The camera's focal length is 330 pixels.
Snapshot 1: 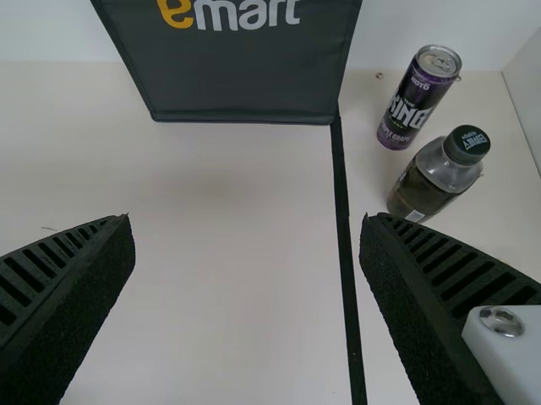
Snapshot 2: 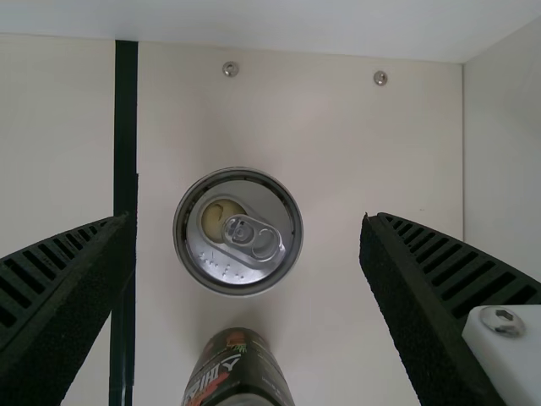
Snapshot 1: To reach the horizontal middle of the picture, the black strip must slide left.
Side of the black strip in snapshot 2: left.
